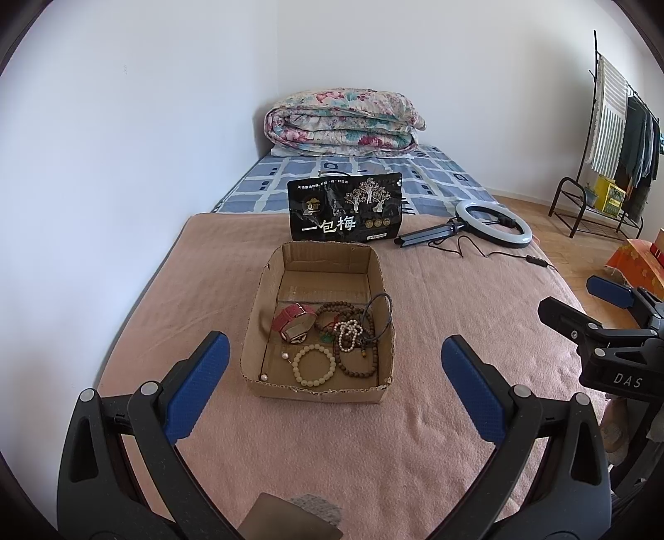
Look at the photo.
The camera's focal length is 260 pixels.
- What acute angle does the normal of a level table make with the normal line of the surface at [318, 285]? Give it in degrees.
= 4
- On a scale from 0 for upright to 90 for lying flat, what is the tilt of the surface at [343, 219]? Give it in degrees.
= 15
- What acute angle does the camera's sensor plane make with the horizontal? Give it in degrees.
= 49
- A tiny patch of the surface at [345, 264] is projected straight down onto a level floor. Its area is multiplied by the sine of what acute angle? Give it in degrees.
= 8
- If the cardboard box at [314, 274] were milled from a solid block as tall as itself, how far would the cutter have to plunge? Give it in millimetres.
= 60
